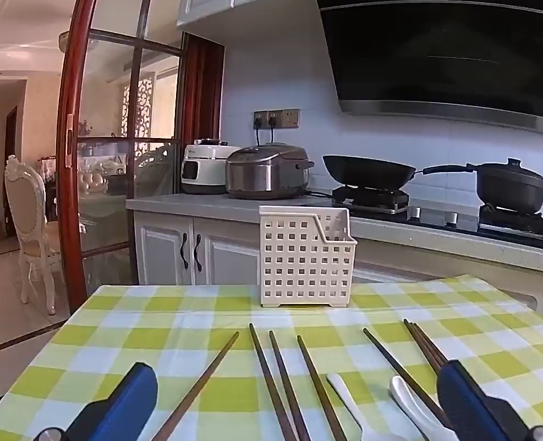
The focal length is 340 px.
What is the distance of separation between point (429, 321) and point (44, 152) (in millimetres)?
5252

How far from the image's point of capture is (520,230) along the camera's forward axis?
2.504 ft

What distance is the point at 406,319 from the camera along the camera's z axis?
46.2 cm

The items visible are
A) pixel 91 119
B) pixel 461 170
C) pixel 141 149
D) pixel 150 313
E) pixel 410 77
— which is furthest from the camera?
pixel 141 149

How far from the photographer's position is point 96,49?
126.3 cm

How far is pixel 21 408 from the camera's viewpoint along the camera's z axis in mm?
235

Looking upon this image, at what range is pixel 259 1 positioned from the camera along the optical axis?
1.191 m

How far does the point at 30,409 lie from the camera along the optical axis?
0.777ft

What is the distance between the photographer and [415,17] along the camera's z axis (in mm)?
935

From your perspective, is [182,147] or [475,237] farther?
[182,147]

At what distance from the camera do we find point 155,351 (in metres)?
0.376

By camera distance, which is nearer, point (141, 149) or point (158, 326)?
point (158, 326)

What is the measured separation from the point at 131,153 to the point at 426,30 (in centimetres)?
136.0

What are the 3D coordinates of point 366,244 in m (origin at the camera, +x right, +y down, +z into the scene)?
(0.236, 0.058, 0.821)

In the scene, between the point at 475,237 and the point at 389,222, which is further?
the point at 389,222

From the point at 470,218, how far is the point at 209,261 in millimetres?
907

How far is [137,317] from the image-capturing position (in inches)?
18.30

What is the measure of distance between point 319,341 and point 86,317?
0.355 m

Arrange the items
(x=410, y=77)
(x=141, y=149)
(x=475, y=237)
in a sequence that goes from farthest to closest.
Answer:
(x=141, y=149) → (x=410, y=77) → (x=475, y=237)

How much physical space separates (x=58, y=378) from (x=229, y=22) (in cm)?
157.4

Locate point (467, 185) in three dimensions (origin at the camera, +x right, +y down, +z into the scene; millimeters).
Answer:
(755, -162, 1162)

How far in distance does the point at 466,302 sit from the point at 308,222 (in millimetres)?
339

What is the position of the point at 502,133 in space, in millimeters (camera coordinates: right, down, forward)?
(864, -368, 1053)
